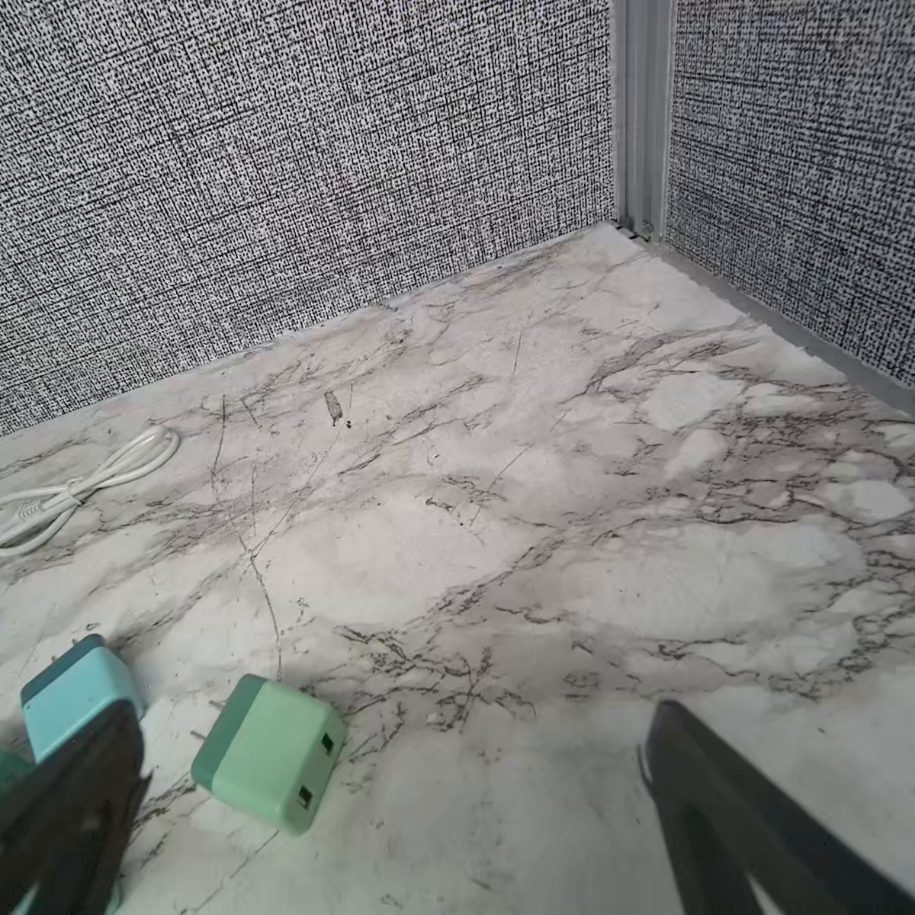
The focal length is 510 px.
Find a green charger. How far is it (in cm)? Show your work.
Location: (264, 760)
Edges: (213, 724), (329, 778)
Apparent size = √((329 − 213)² + (778 − 724)²) = 128 px
Physical size ≈ 5.0 cm
Distance from the camera = focal length × physical size / apparent size = 510 × 5.0 / 128 = 19.9 cm
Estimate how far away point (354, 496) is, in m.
0.319
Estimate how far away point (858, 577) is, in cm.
20.5
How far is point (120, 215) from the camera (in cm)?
48.4
